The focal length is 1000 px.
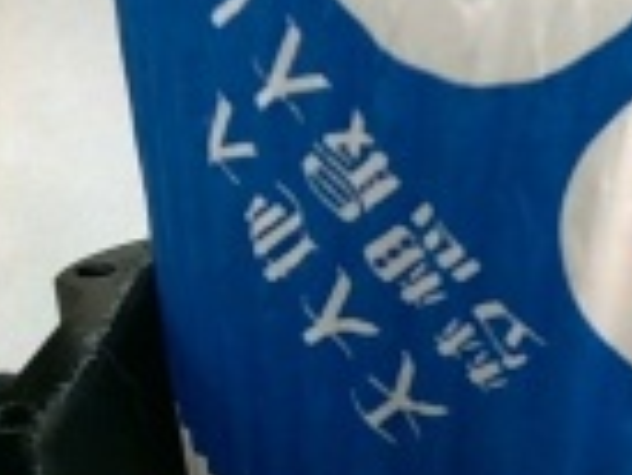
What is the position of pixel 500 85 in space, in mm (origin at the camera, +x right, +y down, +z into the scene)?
(12, -9, 63)

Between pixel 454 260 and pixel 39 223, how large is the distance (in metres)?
0.180

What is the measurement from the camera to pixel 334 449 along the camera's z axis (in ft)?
0.251

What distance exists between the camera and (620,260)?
0.215ft

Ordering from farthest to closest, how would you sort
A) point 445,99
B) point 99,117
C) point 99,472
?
point 99,117 > point 99,472 > point 445,99

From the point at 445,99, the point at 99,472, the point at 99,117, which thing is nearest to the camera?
the point at 445,99

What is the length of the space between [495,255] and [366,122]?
0.012m

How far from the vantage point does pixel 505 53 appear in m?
0.062

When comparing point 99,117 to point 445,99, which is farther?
point 99,117

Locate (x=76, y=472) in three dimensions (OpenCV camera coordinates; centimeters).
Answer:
(-1.9, 1.9, 8.2)

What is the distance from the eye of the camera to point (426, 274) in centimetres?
6.9

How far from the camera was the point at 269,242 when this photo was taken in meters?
0.074

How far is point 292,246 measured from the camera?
0.239 ft

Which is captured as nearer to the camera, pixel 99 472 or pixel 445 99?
pixel 445 99

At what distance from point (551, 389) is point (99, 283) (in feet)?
0.165

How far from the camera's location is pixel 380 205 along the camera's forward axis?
0.068 metres

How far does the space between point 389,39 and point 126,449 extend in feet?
0.154

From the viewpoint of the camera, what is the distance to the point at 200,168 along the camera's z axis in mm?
77

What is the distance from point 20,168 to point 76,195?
1.5 centimetres

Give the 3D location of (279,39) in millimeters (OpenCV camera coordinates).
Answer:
(-2, -13, 68)

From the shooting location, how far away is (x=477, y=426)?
71 mm
